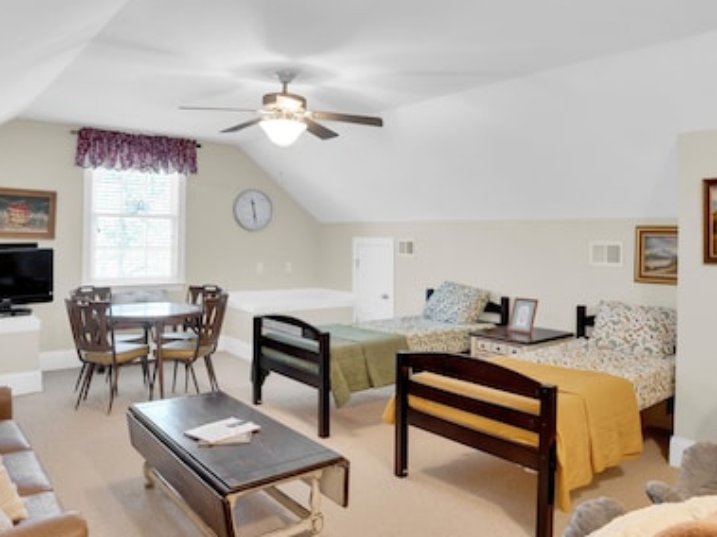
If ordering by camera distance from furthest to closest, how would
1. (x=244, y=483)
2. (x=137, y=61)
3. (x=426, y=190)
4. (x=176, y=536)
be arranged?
(x=426, y=190) → (x=137, y=61) → (x=176, y=536) → (x=244, y=483)

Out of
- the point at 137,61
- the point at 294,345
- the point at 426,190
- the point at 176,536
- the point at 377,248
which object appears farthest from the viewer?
the point at 377,248

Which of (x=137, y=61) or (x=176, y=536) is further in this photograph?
(x=137, y=61)

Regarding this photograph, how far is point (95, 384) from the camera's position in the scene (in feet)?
19.0

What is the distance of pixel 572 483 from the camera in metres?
2.86

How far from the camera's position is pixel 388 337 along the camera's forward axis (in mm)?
4774

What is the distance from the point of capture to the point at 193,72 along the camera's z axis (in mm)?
4129

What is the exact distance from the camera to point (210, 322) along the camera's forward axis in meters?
5.16

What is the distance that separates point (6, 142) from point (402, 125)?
3.93 metres

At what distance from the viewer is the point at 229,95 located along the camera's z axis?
475 cm

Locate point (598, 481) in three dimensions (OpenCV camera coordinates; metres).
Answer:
(1.43, 1.25, 3.42)

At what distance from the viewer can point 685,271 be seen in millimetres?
3457

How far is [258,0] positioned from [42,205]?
4438 mm

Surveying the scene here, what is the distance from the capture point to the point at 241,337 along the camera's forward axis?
697cm

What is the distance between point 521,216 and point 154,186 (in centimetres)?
414

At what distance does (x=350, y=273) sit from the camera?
7489 mm

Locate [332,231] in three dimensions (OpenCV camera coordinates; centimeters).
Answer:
(-33, -51, 783)

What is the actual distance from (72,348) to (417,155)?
411cm

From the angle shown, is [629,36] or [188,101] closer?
[629,36]

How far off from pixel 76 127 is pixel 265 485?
514 centimetres

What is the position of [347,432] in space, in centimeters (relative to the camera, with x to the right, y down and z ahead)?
(-6, 119, 442)

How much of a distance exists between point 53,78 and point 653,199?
4446mm

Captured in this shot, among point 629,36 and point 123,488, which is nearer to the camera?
point 629,36
